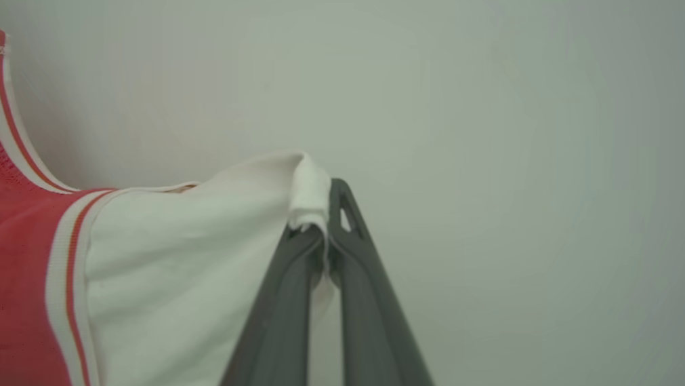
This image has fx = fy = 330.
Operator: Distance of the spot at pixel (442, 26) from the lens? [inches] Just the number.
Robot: 8.3
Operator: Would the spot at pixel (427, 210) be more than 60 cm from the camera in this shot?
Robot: no
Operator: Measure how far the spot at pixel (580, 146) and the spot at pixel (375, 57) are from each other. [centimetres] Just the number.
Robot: 15.5
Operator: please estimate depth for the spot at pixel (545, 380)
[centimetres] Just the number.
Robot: 29.7
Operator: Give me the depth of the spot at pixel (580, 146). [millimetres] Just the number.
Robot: 232
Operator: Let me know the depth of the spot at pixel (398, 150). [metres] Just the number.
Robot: 0.247
